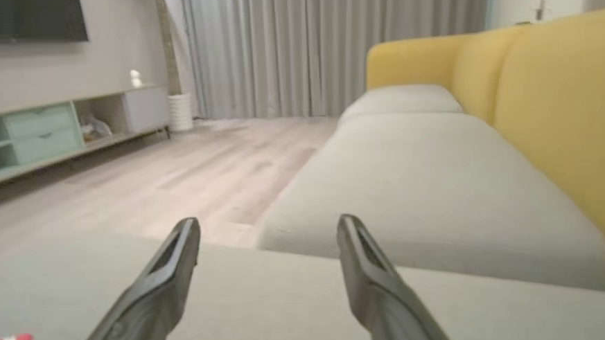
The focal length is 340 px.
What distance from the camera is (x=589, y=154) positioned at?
0.68 metres

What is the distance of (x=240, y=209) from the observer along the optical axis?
1.51 metres

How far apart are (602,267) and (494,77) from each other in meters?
1.18

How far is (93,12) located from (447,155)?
2942mm

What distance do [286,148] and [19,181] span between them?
6.133ft

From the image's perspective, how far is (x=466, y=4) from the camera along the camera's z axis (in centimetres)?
329.2

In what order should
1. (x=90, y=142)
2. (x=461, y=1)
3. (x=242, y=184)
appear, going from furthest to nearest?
(x=461, y=1), (x=90, y=142), (x=242, y=184)

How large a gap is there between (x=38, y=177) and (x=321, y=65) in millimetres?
2784

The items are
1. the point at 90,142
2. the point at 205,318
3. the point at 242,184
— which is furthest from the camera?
the point at 90,142

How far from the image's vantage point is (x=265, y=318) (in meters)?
0.32

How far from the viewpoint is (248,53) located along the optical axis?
3.85 meters

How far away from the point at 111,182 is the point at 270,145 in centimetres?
118.7

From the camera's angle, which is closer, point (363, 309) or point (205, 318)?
point (363, 309)

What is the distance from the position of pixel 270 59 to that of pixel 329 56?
2.094ft

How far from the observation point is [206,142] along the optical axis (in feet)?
9.41

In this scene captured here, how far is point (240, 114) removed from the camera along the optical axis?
4.07 metres

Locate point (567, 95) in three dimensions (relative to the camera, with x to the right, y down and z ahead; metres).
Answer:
(0.583, -0.164, 0.819)

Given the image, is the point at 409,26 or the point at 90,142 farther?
the point at 409,26

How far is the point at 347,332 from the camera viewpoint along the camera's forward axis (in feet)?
0.98

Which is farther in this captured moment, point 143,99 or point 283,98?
point 283,98

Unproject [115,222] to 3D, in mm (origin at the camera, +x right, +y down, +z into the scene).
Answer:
(-839, 234, 1433)

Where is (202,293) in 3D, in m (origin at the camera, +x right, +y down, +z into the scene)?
(-0.109, 0.136, 0.356)

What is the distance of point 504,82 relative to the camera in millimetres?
1363
